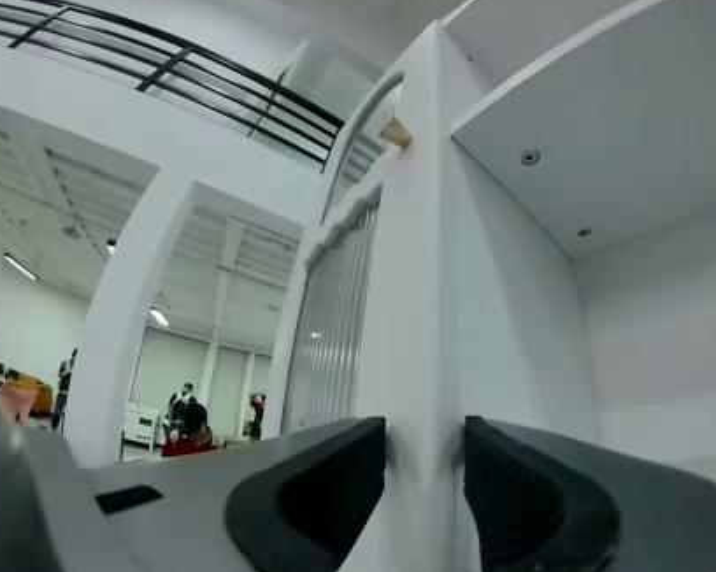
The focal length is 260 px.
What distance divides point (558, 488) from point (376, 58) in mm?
4051

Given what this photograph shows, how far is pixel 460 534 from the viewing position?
0.088 metres

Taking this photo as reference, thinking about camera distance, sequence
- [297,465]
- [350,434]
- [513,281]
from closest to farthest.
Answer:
[297,465]
[350,434]
[513,281]

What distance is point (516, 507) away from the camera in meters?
0.055

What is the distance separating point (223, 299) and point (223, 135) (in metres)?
2.311

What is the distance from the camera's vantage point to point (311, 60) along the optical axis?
2820mm

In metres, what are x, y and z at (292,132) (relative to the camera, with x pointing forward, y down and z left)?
(2.135, -1.288, 0.601)

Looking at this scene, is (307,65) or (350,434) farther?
(307,65)

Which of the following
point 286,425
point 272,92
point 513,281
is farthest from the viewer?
point 272,92

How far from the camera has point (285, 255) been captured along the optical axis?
98.39 inches

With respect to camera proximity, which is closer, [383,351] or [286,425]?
[383,351]

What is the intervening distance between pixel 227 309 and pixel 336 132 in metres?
2.809

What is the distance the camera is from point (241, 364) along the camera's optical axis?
576.8cm

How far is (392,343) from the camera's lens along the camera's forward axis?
0.438 feet

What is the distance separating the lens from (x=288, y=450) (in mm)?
75

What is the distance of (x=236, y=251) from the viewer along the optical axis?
2409mm

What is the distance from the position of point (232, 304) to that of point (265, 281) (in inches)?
38.45

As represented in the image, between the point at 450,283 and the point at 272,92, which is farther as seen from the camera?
the point at 272,92

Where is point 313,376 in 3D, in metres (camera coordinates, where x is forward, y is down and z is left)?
(0.244, 0.083, 0.043)

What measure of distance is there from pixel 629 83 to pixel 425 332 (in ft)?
0.643

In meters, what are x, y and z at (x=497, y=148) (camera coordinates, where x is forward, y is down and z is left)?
(0.161, -0.101, -0.095)

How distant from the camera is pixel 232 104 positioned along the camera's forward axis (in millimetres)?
1964

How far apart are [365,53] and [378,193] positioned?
3792 mm
